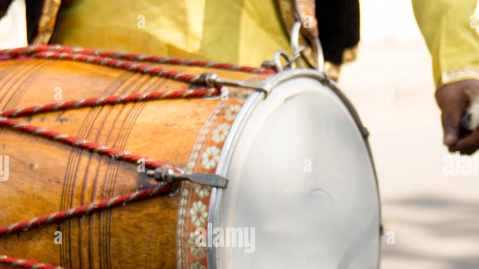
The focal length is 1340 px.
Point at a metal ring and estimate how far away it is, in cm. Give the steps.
Pixel: (312, 45)
Opposite edges: (292, 29), (325, 71)
Span in pixels = √((325 − 292)² + (71 − 29)²) = 53 px
Physical span ≈ 5.6 cm
Depth = focal length × physical span / span in pixels = 1340 × 5.6 / 53 = 141.6 cm
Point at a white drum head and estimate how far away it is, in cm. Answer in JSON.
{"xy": [297, 239], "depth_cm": 136.4}
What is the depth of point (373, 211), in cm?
148.6
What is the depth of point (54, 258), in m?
1.337
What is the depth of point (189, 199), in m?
1.288
